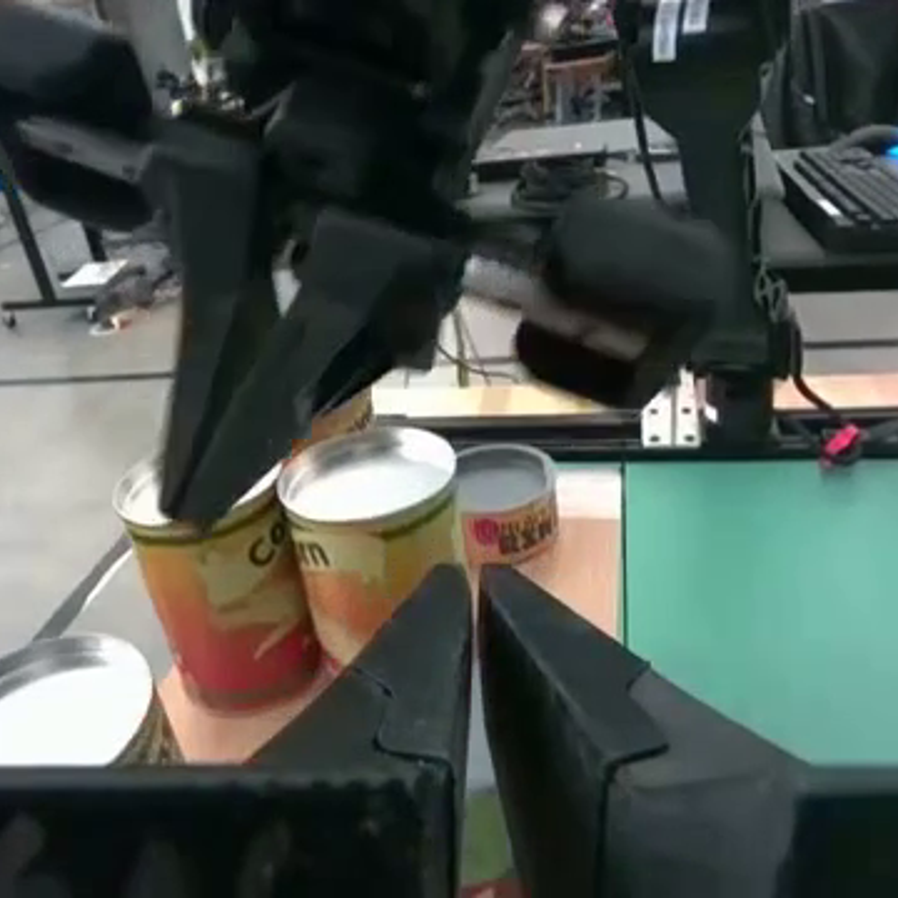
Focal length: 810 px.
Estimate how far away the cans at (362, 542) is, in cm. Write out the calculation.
True span ≈ 5.8 cm
Edge pixels: (301, 560), (457, 516)
Span in pixels = √((457 - 301)² + (560 - 516)²) = 162 px
Distance from the camera = focal length · true span / span in pixels = 810 · 5.8 / 162 = 29.0 cm
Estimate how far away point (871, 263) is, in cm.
95.0
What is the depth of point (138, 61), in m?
0.193
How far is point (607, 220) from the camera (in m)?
0.172
